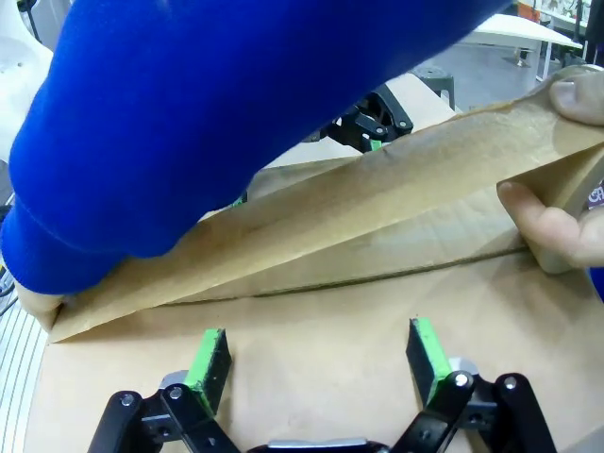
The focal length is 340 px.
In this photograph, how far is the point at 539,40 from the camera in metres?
1.138

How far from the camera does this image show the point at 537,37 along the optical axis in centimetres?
108.9

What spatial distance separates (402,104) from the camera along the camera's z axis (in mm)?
569

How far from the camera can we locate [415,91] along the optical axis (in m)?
0.615

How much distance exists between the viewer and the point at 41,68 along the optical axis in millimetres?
433
